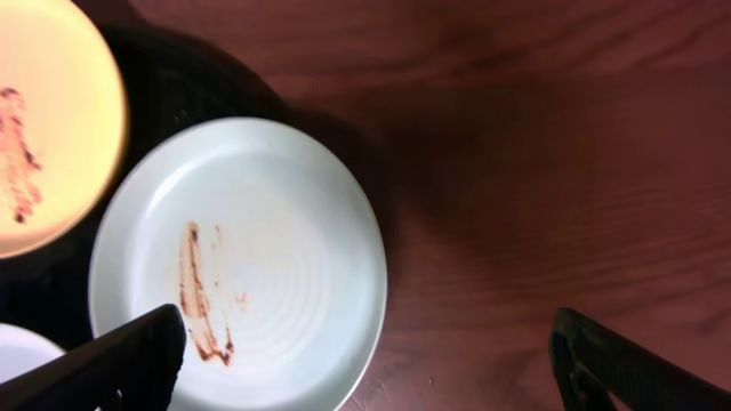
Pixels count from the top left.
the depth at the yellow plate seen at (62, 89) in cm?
It's about 25.3 cm away.
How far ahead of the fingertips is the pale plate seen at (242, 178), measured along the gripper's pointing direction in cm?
15.2 cm ahead.
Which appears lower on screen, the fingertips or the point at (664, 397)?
The point at (664, 397) is lower in the 2D image.
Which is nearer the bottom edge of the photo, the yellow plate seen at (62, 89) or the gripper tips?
The gripper tips are closer to the bottom edge than the yellow plate seen at (62, 89).
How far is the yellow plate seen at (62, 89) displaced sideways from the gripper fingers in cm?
Looks like 20.8 cm left.
